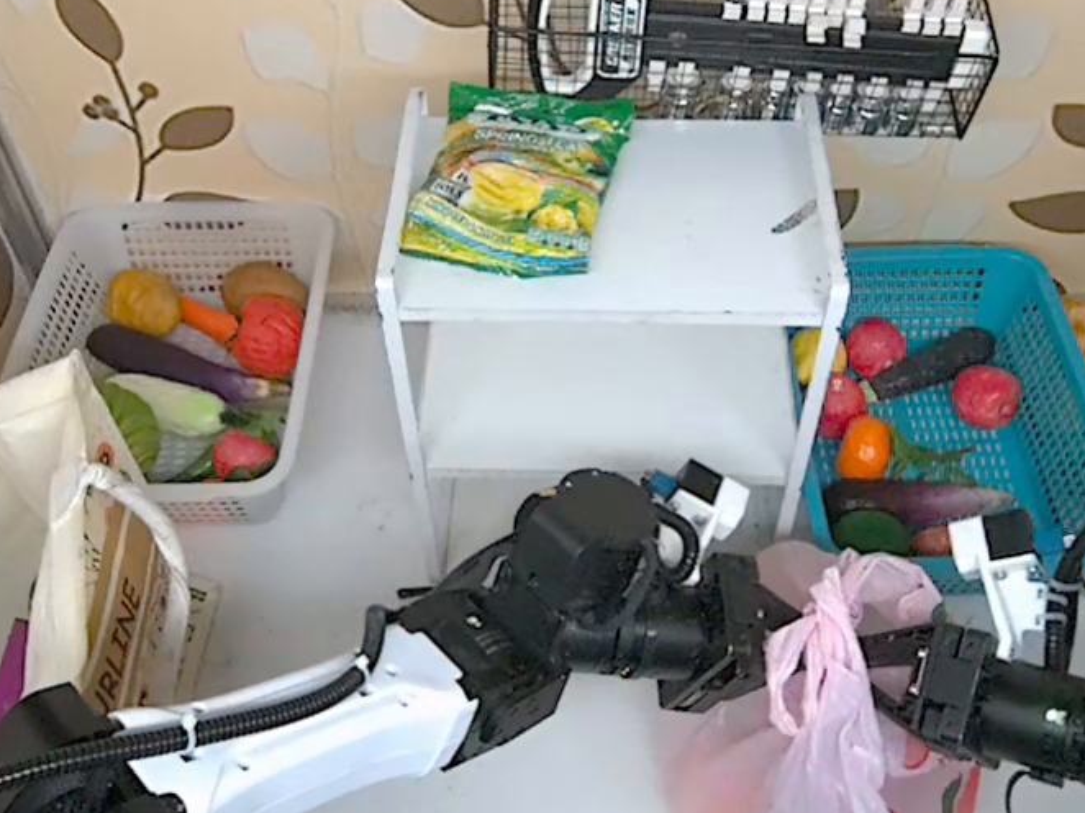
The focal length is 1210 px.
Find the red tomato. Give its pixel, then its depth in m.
(267, 327), 1.093 m
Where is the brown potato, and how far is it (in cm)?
(154, 305), 114.0 cm
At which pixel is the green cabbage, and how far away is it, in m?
(143, 436), 1.037 m
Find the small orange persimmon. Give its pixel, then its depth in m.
(866, 440), 1.043 m
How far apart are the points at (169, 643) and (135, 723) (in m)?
0.351
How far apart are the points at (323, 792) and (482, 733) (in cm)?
10.3
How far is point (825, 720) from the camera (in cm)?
67.5
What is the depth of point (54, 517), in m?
0.744
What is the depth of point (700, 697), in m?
0.720
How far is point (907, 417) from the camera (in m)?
1.135
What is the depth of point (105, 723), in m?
0.481
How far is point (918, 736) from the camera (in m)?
0.675
